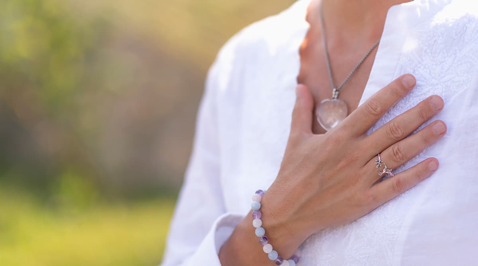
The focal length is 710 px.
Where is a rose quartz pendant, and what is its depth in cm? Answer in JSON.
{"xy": [330, 113], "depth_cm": 59.7}
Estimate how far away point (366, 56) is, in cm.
60.1
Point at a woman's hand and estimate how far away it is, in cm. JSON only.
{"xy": [347, 163], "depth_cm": 54.1}
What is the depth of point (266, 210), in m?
0.582
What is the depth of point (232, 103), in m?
0.716
